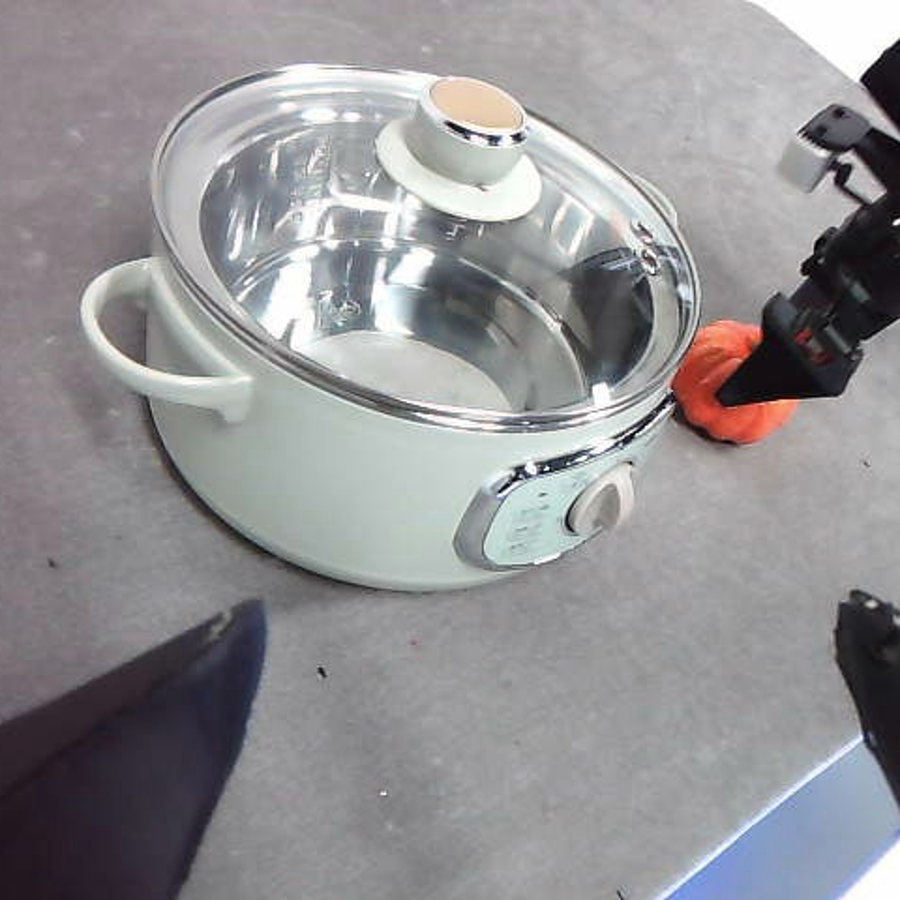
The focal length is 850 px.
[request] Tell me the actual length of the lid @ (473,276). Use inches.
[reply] 9.3 inches
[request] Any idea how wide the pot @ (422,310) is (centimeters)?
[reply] 22.1 centimeters
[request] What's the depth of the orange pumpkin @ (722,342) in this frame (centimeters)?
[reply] 53.5 centimeters
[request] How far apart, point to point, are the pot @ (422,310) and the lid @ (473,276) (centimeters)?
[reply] 3.8 centimeters
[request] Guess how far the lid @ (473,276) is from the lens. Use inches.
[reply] 19.5 inches
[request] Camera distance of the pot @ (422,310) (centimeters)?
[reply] 50.8 centimeters
